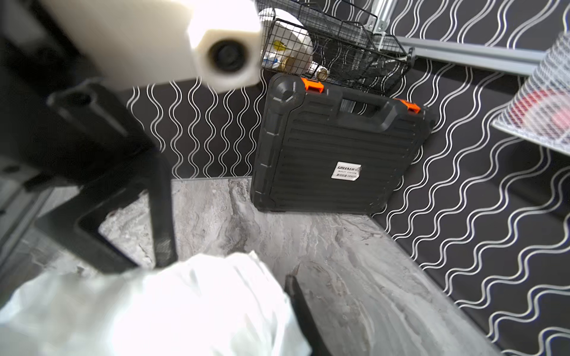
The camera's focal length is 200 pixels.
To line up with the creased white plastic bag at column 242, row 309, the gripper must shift left.
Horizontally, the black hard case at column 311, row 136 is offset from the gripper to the right.
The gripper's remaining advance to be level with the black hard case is 12 inches.
